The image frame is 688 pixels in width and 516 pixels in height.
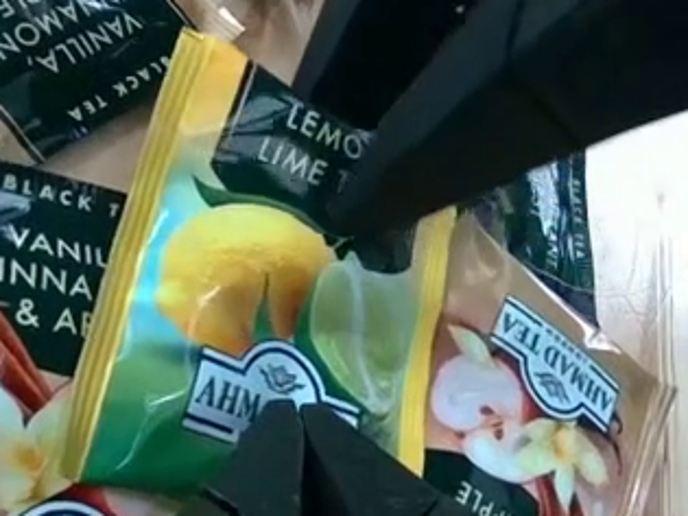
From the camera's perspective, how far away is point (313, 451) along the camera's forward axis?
0.284ft

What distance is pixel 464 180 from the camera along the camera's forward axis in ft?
0.37

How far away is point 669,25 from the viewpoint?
0.313 ft

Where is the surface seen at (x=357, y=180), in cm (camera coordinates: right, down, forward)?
(0.2, -1.2, 11.8)

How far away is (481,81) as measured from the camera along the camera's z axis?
0.331 ft

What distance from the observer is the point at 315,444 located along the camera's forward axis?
0.09 meters

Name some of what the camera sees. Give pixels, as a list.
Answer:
- lemon-lime sachet (239, 294)

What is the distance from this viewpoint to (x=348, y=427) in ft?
0.31

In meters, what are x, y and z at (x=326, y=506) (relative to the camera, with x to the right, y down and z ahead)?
(-0.002, 0.029, 0.081)

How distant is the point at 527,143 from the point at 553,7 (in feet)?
0.06

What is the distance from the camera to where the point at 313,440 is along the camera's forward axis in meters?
0.09

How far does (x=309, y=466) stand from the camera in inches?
3.35

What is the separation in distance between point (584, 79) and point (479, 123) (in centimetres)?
1.4
